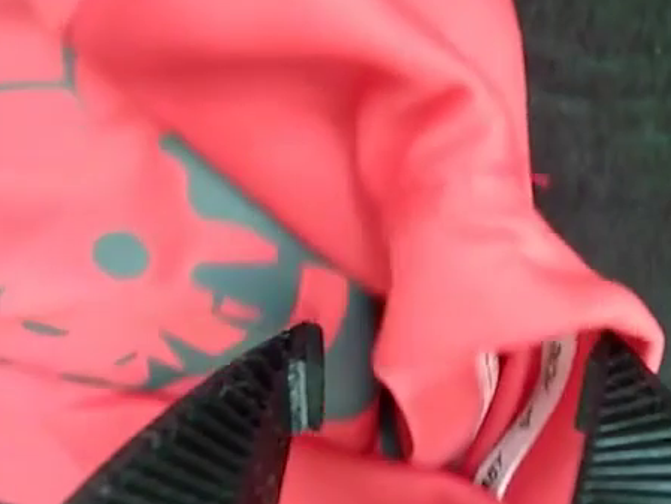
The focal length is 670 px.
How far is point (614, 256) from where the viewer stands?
13.6 cm

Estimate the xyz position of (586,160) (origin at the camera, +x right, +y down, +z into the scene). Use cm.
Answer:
(4.8, -1.7, 12.6)

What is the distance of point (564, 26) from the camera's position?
0.11m

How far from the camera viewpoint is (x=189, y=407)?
0.347ft

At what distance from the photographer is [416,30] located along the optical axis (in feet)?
0.35

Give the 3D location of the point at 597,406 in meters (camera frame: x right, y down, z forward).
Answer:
(0.040, 0.024, 0.103)

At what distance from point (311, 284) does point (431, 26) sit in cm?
5.7

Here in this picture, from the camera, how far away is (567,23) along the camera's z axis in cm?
11.4

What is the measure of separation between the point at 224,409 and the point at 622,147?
3.36 inches

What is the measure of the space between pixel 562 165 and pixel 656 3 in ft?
0.10

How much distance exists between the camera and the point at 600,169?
127 mm

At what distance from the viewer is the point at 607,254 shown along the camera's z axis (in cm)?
13.6

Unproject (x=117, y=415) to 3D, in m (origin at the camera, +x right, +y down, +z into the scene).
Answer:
(-0.046, 0.035, 0.147)

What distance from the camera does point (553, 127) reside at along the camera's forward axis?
0.405ft

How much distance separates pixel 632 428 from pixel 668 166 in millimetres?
54

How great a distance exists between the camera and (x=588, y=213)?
131 mm

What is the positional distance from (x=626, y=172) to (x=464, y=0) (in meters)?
0.05

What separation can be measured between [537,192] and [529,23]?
32mm

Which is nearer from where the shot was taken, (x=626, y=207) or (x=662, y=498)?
(x=662, y=498)

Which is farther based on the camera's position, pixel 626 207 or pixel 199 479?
pixel 626 207
